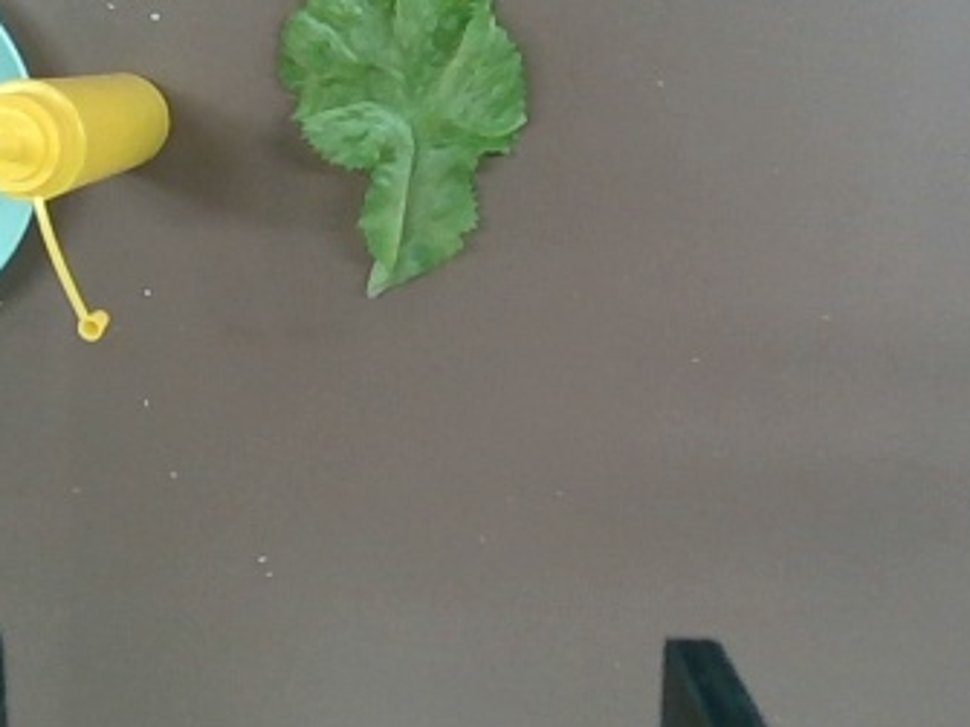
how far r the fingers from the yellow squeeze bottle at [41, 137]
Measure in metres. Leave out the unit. 0.304
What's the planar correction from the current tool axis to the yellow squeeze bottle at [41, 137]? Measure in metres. 0.127 to the left, then 0.074 up
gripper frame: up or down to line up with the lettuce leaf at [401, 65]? up
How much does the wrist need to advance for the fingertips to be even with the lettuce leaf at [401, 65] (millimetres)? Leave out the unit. 403
